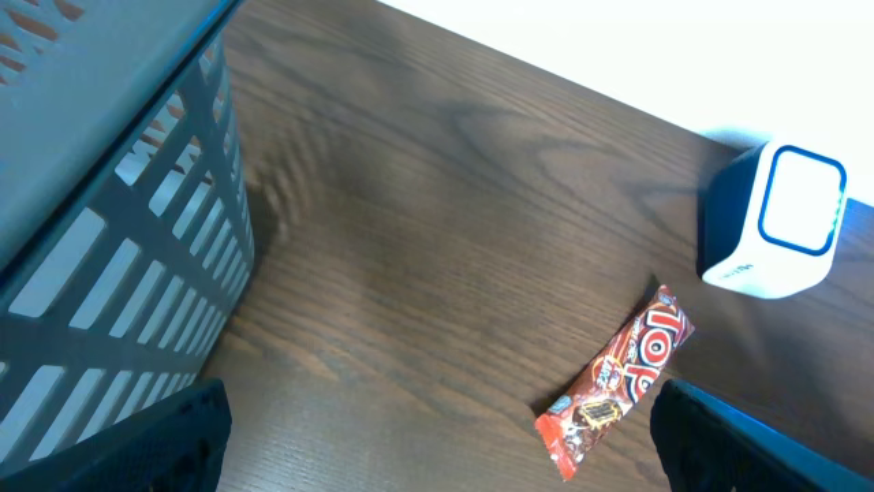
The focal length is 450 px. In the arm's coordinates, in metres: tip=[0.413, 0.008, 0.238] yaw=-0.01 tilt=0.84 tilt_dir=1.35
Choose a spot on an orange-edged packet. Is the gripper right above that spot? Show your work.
Orange-edged packet: at (615, 381)
Where the gripper would land: (359, 410)
Error right in the picture ≈ 0.195 m
Error up in the picture ≈ 0.023 m
Picture right, in the arm's axes = (cos(yaw), sin(yaw)) = (cos(-0.01), sin(-0.01)) = (1.000, -0.010)
Picture up, in the arm's axes = (-sin(yaw), cos(yaw)) = (0.010, 1.000)
Move = error right × picture right + error up × picture up = 0.195 × (1.000, -0.010) + 0.023 × (0.010, 1.000) = (0.195, 0.021) m
New position = tip + move = (0.413, 0.008) + (0.195, 0.021) = (0.608, 0.029) m
Distance to move = √(0.195² + 0.021²) = 0.196 m
Lined up (within 0.02 m)? 0.196 ≥ 0.02, so no
